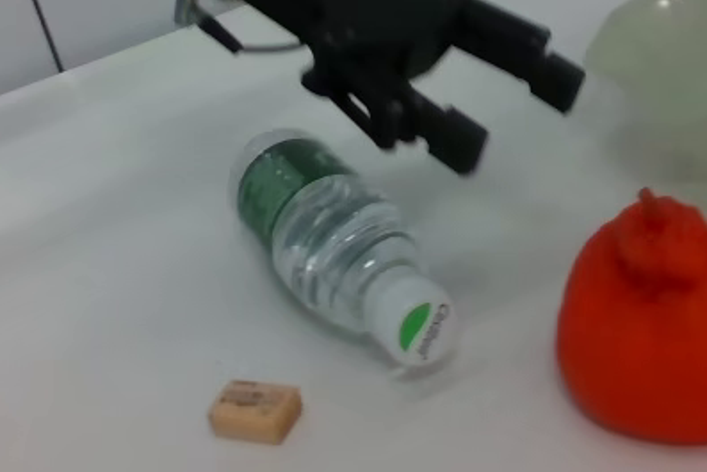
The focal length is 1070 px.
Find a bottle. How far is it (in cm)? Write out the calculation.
Location: (339, 244)
Endpoints: (298, 298), (391, 205)
Size in the image = √((391 - 298)² + (298 - 205)²) = 132 px
Real size ≈ 5.8 cm
Distance = focal length × real size / size in the image = 1070 × 5.8 / 132 = 47.0 cm
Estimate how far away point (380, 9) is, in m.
0.425
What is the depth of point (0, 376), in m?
0.520
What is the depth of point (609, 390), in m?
0.375
